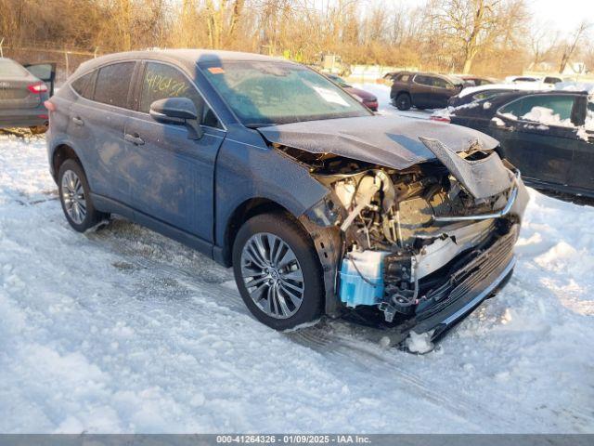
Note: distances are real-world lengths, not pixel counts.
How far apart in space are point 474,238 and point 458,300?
1.98 feet

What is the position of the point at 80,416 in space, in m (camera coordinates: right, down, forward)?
(-1.10, 0.99, 2.56)

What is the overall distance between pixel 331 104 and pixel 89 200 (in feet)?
8.66

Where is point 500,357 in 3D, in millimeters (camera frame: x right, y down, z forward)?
(1342, 883, 3307)

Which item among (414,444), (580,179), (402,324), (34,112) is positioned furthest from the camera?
(34,112)

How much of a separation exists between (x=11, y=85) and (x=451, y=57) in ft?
156

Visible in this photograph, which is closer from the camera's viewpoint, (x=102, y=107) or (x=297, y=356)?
(x=297, y=356)

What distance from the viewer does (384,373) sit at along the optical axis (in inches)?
125

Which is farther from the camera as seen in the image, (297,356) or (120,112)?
(120,112)

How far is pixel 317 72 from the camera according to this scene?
5.04m

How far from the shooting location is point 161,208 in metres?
4.19

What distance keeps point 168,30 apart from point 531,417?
22801mm

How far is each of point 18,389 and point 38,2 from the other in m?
28.6

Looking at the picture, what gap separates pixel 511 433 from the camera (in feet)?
8.79

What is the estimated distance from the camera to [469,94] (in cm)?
920

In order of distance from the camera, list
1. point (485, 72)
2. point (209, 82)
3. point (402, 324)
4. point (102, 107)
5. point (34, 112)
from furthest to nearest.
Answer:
point (485, 72), point (34, 112), point (102, 107), point (209, 82), point (402, 324)

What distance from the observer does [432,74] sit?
22.4 m

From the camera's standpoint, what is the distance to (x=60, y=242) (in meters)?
5.00

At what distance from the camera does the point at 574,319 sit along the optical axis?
382cm

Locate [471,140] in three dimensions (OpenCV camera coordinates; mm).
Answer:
(1264, -593, 3627)

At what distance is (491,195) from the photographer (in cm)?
324

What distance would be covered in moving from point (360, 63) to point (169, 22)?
33.9 metres

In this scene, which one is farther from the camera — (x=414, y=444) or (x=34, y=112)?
(x=34, y=112)
